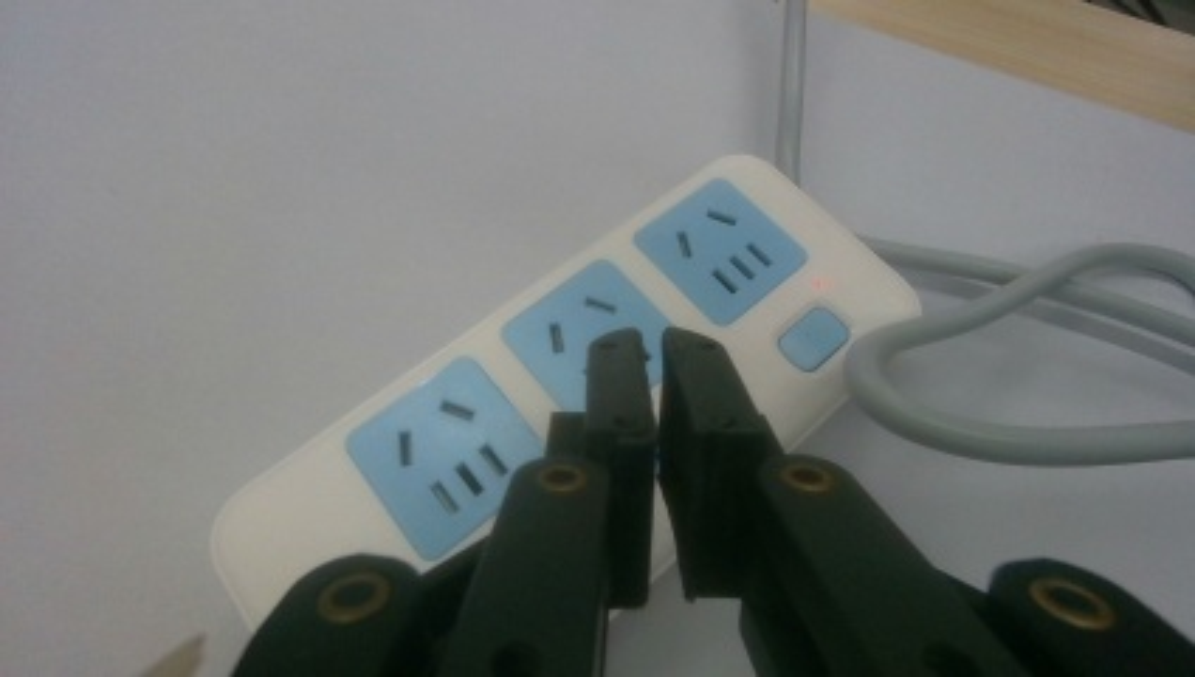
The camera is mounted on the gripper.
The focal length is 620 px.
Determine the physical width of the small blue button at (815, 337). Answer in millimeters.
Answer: 11 millimeters
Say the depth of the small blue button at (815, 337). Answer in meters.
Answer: 0.148 meters
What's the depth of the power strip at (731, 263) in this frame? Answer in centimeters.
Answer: 15.5 centimeters
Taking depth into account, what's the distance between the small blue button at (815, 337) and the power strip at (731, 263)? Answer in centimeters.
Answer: 2.7 centimeters
